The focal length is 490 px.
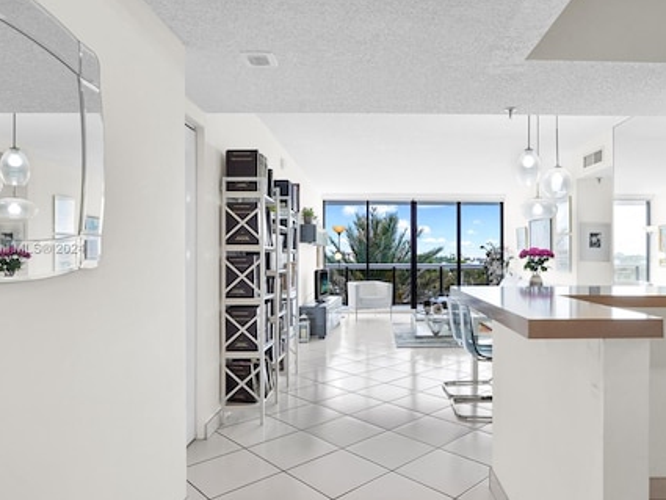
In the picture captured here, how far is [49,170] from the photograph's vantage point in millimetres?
1404

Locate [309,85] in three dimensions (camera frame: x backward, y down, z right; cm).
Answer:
(-293, -98, -13)

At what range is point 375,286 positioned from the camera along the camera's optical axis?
9.79m

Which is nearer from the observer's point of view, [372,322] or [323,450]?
[323,450]

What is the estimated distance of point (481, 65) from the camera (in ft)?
8.18

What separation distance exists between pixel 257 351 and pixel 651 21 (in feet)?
10.9

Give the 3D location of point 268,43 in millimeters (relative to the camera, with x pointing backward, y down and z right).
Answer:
(-2356, -979, -294)

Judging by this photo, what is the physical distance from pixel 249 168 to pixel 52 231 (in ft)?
8.47

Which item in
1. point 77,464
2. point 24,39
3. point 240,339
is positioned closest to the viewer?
point 24,39

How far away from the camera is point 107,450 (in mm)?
1740

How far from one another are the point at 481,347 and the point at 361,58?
2.74 m

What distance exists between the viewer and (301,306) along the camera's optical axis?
748cm

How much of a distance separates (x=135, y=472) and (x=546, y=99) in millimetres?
3019

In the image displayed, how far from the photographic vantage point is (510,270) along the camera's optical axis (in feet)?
31.8

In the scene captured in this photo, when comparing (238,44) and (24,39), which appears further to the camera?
(238,44)

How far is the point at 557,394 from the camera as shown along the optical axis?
1.65 metres

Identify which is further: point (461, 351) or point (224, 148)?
point (461, 351)

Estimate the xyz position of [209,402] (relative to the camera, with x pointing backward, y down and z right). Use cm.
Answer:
(-359, 108, -86)

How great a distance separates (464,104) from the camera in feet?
10.4

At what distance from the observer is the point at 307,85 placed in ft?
9.61

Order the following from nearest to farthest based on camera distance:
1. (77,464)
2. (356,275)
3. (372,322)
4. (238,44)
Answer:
(77,464), (238,44), (372,322), (356,275)

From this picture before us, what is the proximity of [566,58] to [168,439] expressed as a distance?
8.73 ft

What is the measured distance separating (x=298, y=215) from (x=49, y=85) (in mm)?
4624
